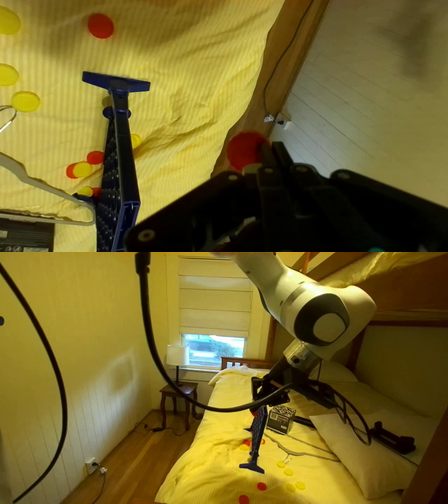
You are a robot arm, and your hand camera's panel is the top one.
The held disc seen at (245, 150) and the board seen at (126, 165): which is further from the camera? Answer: The board
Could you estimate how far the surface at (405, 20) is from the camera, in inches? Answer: 46.4 in
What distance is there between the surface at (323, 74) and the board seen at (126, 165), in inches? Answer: 59.3 in
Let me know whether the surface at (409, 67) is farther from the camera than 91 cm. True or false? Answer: True
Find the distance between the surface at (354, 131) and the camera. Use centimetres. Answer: 142.6 cm
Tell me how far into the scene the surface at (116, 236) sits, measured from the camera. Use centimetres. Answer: 26.3 cm
